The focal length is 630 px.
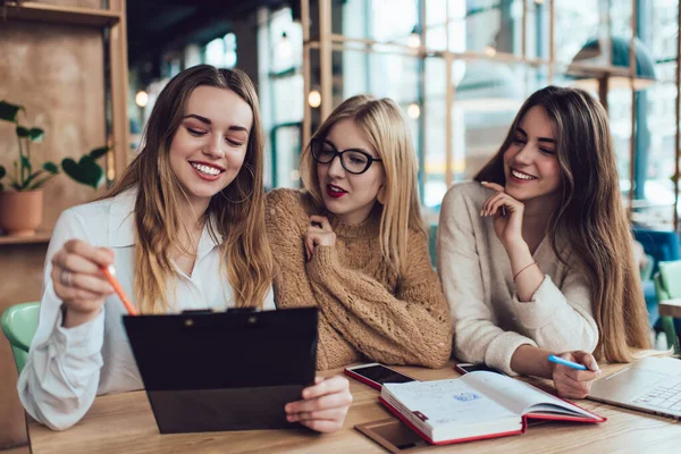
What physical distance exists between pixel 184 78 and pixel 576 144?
3.78 feet

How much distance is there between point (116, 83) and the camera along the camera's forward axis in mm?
3240

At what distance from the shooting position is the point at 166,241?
1.56m

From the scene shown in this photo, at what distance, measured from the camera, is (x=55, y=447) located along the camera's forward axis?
114cm

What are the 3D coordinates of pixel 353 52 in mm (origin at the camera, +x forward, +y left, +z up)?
(5203, -108, 1444)

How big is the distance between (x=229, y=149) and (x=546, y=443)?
3.22 feet

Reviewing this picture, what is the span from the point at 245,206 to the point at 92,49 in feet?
6.74

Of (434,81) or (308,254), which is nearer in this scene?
(308,254)

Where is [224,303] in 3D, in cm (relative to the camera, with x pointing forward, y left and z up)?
(167, 31, -20)

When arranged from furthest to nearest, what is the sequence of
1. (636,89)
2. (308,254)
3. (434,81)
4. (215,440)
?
(636,89) → (434,81) → (308,254) → (215,440)

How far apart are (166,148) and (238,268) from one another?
36cm

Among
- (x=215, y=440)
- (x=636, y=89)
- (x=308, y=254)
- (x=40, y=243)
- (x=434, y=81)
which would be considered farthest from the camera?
(x=636, y=89)

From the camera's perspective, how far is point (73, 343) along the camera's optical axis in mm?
1165

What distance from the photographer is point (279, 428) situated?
121cm

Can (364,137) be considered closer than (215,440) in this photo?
No

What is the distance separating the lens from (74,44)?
3217mm

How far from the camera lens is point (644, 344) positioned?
1.93m

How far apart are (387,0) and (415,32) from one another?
0.39 metres

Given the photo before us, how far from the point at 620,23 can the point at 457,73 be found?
2.66 metres

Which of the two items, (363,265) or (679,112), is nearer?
(363,265)

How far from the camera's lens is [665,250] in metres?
4.76

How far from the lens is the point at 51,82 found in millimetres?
3172

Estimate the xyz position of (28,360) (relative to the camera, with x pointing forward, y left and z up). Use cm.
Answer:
(126, 63, -27)
